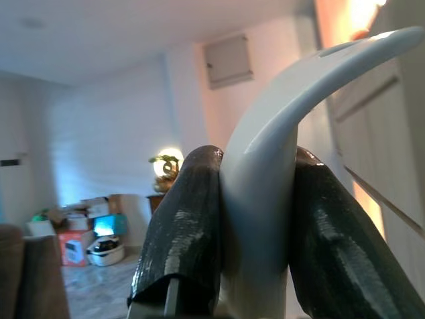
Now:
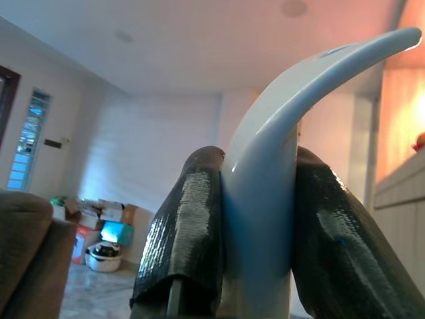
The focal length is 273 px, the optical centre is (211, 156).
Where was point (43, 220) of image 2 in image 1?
[14, 244]
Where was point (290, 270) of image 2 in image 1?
on the gripper
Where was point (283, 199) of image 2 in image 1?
on the gripper
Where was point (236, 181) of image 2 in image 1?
moved
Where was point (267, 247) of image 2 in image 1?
on the gripper
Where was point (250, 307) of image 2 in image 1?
moved
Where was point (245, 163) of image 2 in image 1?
moved
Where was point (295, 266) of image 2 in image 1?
on the gripper
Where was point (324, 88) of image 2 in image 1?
on the gripper
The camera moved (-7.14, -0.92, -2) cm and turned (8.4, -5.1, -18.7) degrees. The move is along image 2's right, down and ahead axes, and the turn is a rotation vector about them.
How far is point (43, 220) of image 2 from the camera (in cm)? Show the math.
Same point in image 1: (14, 244)
Lens distortion: small
Without the rotation = (14, 244) rotated by (-8.4, 5.1, 18.7) degrees = (18, 218)
Disparity in x = 18 − 43 = -25 px
Pixels from centre = 18 − 211 = -193 px
Depth = (focal length × move right − pixels from centre × move ahead) ÷ disparity = (273 × (-7.14) − (-193) × (-2)) ÷ (-25) = (-1949.22 − 386) ÷ (-25) = -2335.22 ÷ (-25) = 93.4 cm
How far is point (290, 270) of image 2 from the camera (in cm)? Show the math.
Same point in image 1: it moves with the camera, so can't triangulate
Depth ≈ 7.6 cm
